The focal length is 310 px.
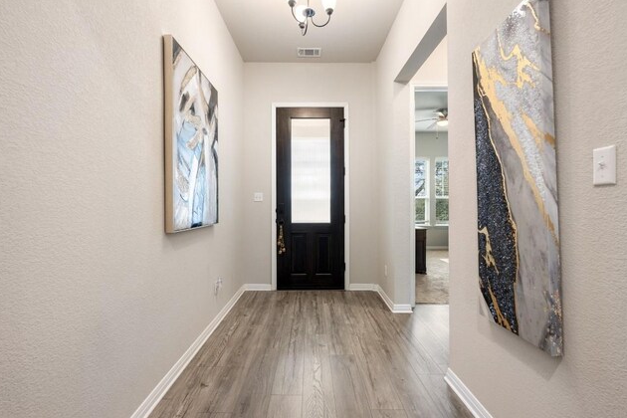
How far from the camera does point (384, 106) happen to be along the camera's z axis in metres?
3.51

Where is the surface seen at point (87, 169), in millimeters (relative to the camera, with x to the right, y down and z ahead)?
(-867, -150, 1184)

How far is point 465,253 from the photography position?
1.68 meters

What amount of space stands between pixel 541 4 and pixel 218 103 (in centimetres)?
250

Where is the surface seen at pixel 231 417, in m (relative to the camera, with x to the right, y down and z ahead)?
(-0.41, 1.04, 1.55)

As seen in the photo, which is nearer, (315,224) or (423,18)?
(423,18)

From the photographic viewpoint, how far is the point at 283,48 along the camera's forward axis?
142 inches

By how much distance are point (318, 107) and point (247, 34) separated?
1.17 meters

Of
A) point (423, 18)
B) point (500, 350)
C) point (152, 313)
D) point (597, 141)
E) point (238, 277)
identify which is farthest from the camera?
point (238, 277)

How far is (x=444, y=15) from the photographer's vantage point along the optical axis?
6.60ft

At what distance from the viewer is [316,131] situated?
3.99m

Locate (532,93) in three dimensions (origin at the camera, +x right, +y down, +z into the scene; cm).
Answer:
(79, -42, 112)

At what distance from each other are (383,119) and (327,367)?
2670 mm

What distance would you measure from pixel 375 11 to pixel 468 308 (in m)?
2.74

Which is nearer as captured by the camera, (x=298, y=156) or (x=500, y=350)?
(x=500, y=350)

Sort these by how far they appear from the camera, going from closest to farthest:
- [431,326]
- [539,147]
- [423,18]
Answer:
[539,147]
[423,18]
[431,326]

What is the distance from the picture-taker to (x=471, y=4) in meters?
1.59

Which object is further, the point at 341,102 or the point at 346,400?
the point at 341,102

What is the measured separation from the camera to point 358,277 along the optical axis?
3993 millimetres

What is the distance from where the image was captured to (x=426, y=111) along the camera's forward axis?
20.2 ft

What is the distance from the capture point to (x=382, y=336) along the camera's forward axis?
253 centimetres

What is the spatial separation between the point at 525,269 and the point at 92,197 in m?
1.69

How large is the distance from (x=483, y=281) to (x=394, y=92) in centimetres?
230
